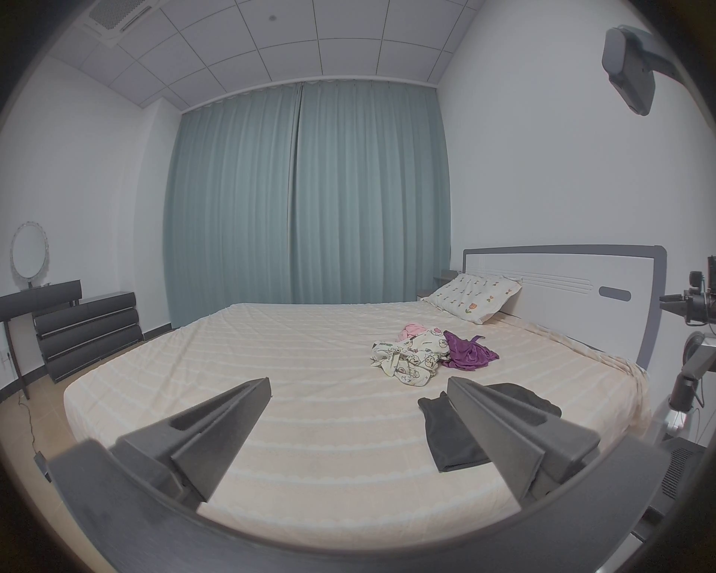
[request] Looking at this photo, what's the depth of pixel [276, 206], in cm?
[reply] The range from the camera to pixel [276, 206] is 173.1 centimeters.
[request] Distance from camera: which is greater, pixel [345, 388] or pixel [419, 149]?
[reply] Between pixel [345, 388] and pixel [419, 149], the more distant from the lens is pixel [419, 149].
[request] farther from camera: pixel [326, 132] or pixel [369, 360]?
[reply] Seen from the camera, of pixel [326, 132] and pixel [369, 360] the further one is pixel [326, 132].
